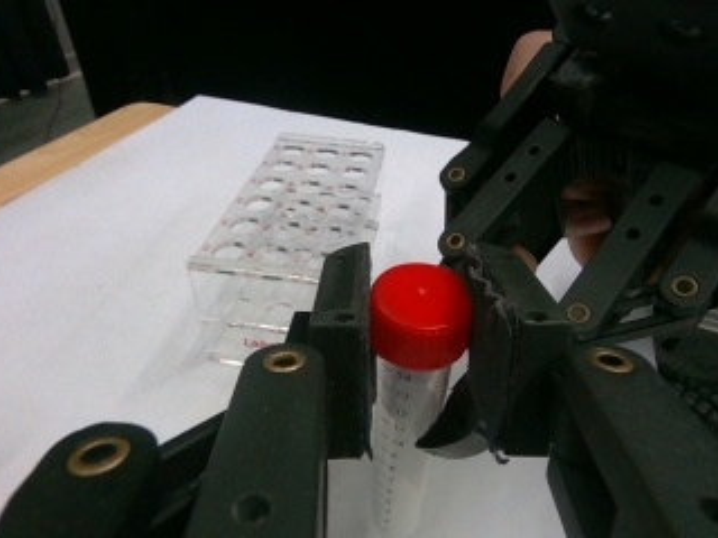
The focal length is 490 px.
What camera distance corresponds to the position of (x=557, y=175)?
5.74 inches

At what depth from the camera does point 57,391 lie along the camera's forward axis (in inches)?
10.43

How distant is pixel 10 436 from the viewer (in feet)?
0.80

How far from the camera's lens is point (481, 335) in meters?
0.09

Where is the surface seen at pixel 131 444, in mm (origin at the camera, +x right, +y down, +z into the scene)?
(-29, 22, 62)

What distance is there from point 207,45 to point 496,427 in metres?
1.33

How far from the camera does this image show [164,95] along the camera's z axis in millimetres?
1404

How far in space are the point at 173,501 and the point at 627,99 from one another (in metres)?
0.14

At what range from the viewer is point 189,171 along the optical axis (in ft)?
1.50

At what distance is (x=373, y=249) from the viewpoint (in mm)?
369

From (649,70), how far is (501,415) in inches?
4.08

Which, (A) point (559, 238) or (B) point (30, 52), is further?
(B) point (30, 52)

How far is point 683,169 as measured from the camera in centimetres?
11.6

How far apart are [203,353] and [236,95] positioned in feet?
3.64

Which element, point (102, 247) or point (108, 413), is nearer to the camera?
point (108, 413)

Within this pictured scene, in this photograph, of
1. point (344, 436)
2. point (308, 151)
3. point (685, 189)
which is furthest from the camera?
point (308, 151)

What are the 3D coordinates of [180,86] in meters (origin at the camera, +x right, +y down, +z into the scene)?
(-0.490, -0.504, 1.352)
